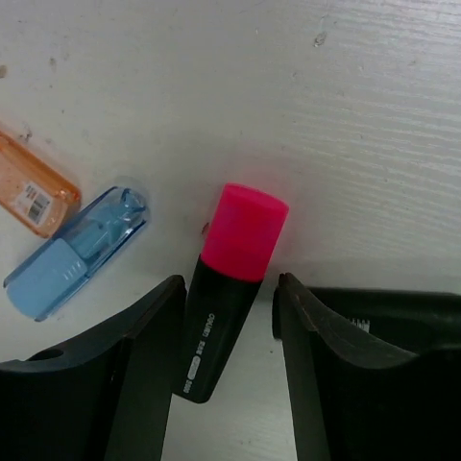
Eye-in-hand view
Q: To pick up the pink-capped black marker seen at (248, 221), how wide is it across? In centimeters, please. No need to be exact. Digits only.
A: 3
Q: which is deeper the pink-capped black marker seen at (248, 221) or the translucent blue cap seen at (47, 279)
A: translucent blue cap
Q: how wide would u say the translucent blue cap seen at (47, 279) is
In centimeters, please. No need to be exact. Digits only.
A: 2
